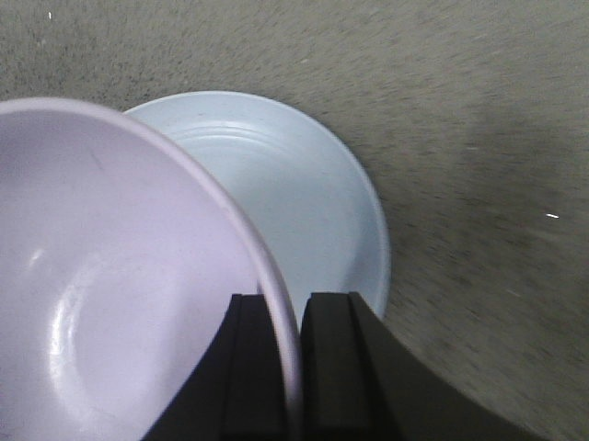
### From the camera, how far is the spot at pixel (505,379), in m?
0.269 metres.

### Please tell me the depth of the spot at pixel (40,396) as seen from the camera. I need it in m.
0.155 metres from the camera.

### What's the distance from my viewpoint to the spot at pixel (215,267), in m?
Depth: 0.151 metres.

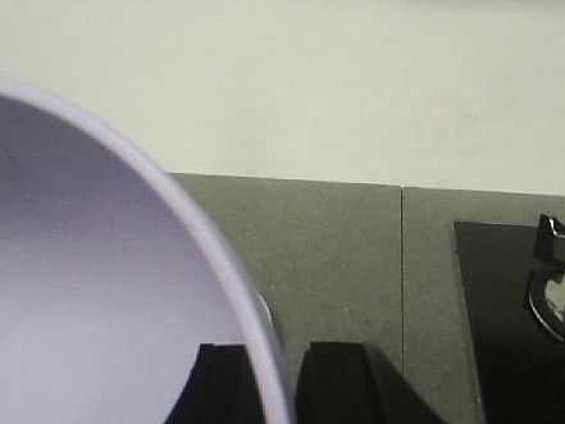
### From the camera, how far is the spot at pixel (306,219), in m?
0.776 metres.

### Please tell me the depth of the spot at pixel (464,27) as seen from the camera. I need it in m.
0.762 metres from the camera.

### What's the distance from my viewpoint to the spot at pixel (144,254), in m?
Depth: 0.147 metres.

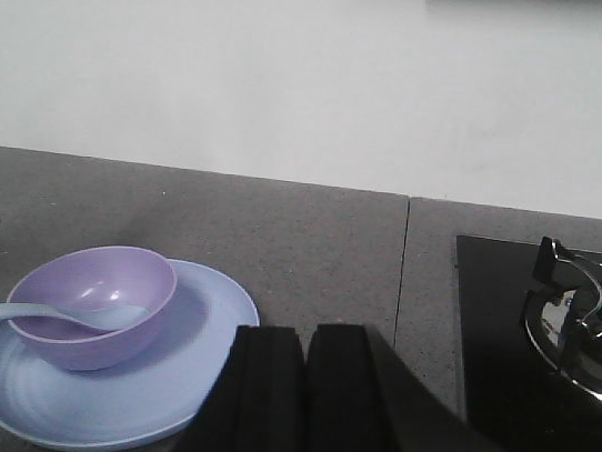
### From the camera, how far is the spot at pixel (420,369), in m?
0.477 metres.

### Please tell me the depth of the spot at pixel (197,323) as seen from the camera. I need it in m.
0.510 metres from the camera.

### What's the distance from my viewpoint to the spot at pixel (375,104), in m?
Depth: 0.725 metres.

